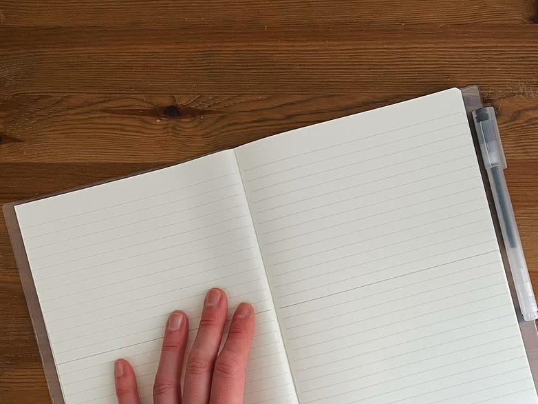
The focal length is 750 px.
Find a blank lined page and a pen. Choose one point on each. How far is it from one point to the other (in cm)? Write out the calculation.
Blank lined page: pixel (386, 273), depth ≈ 48.0 cm
Pen: pixel (504, 209), depth ≈ 48.2 cm
Gap across the image ≈ 8.7 cm
Depth gap = 48.2 - 48.0 = 0.2 cm
Distance = √(gap across the image² + depth gap²) = √(8.7² + 0.2²) = 8.7 cm
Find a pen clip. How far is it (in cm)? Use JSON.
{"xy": [489, 138], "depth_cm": 48.2}
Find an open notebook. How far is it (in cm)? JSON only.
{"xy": [311, 282], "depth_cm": 47.9}
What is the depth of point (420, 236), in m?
0.480
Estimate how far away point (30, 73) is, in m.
0.490
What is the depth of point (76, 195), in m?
0.484
